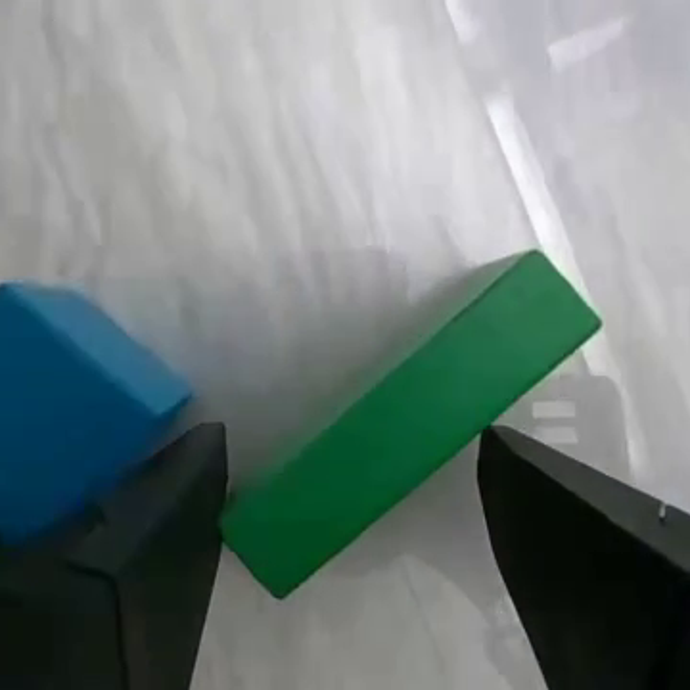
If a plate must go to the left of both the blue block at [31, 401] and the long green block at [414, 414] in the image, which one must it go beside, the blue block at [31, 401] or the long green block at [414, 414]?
the blue block
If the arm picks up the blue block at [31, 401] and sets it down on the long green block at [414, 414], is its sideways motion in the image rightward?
yes
